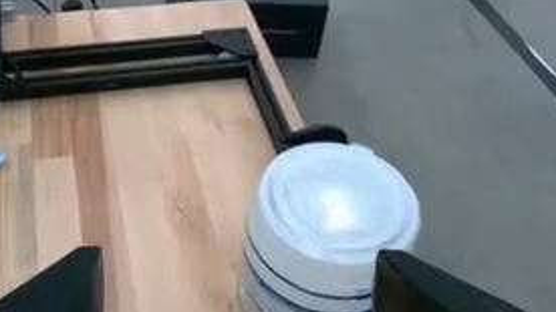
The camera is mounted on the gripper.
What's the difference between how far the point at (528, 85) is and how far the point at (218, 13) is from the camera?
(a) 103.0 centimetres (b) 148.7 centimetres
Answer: b
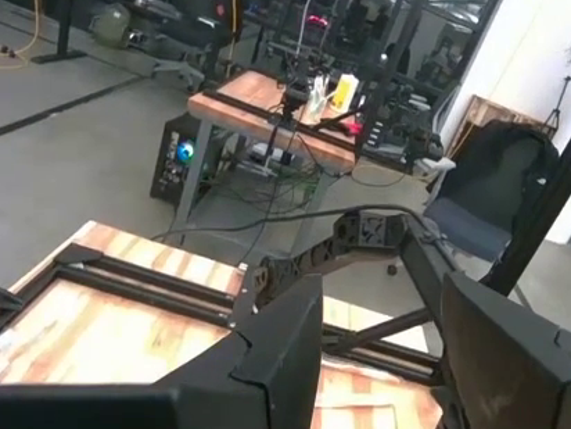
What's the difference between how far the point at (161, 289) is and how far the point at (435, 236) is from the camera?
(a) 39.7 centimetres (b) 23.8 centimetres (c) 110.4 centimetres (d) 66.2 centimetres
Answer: a
